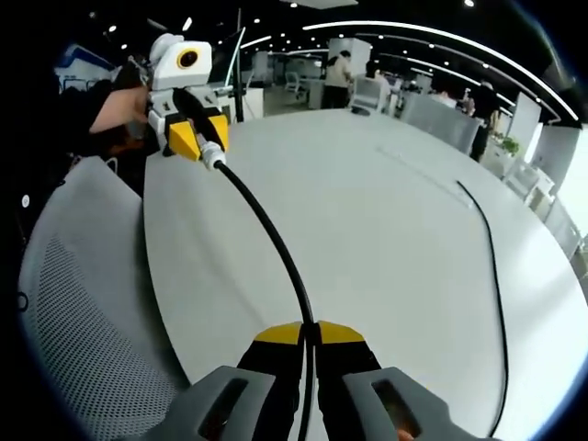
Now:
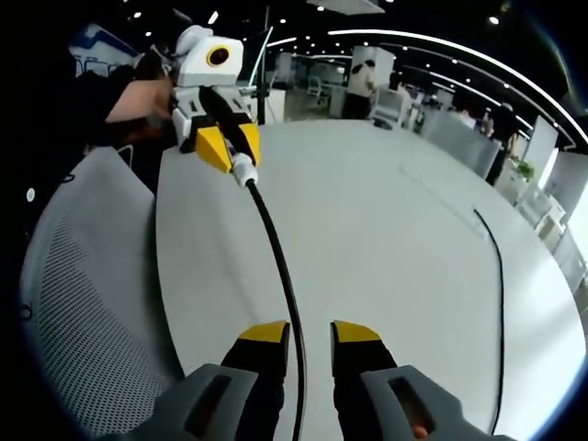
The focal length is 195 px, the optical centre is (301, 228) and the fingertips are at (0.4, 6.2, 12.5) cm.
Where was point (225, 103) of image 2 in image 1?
[197, 101]
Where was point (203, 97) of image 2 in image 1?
[176, 98]
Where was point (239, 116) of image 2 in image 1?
[210, 110]
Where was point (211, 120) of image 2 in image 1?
[183, 117]
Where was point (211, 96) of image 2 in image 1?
[184, 96]
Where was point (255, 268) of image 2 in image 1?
[243, 258]
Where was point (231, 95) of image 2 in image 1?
[203, 93]
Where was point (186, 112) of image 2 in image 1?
[160, 112]
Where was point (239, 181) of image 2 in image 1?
[208, 165]
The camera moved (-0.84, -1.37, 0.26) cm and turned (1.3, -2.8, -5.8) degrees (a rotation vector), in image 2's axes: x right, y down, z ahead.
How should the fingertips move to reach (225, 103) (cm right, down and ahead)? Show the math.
Match in image 1: (197, 101)
Lens distortion: too large to triangulate
Depth ≈ 16.6 cm
Right of the camera ≈ -8.2 cm
Down from the camera ≈ -13.4 cm
From the fingertips = (right, down, depth) - fingertips = (-8.2, -13.4, 16.6) - (0.4, 6.2, 12.5) = (-8.6, -19.6, 4.1) cm
Between the fingers? no
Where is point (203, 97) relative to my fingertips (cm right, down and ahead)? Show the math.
Match in image 1: (176, 98)
Lens distortion: too large to triangulate
Depth ≈ 16.6 cm
Right of the camera ≈ -11.3 cm
Down from the camera ≈ -15.1 cm
From the fingertips = (right, down, depth) - fingertips = (-11.3, -15.1, 16.6) - (0.4, 6.2, 12.5) = (-11.7, -21.3, 4.1) cm
Between the fingers? no
